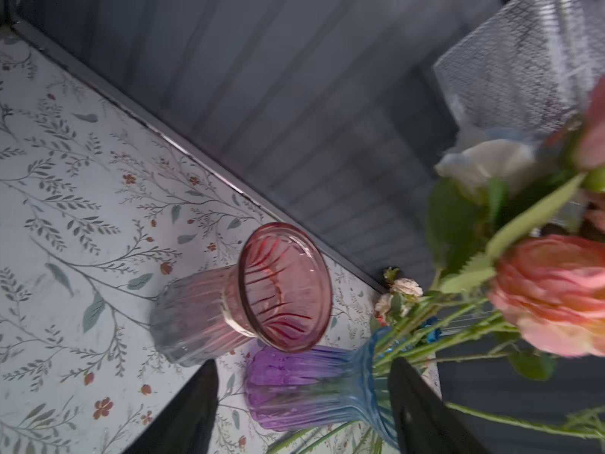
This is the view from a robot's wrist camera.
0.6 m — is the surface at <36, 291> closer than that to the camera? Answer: yes
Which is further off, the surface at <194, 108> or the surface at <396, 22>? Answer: the surface at <194, 108>
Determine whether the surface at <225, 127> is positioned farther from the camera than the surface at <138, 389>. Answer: yes
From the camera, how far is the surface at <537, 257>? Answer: 0.156 m
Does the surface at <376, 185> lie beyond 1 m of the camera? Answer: no
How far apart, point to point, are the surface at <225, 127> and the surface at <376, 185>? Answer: 0.291 m
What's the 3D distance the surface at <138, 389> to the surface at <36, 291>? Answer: 0.141 m
